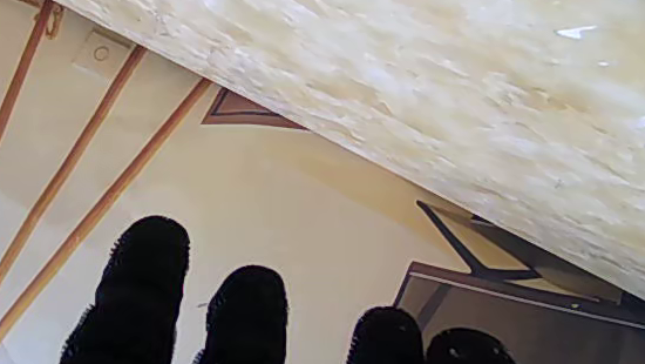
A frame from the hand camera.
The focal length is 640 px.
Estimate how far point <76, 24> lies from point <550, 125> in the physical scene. 17.4 inches
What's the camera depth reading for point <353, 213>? 21.9 inches
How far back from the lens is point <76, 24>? 22.7 inches
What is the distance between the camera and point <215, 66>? 19.1 inches
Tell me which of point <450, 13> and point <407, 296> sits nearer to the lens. point <450, 13>
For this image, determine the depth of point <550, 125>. 12.4 inches
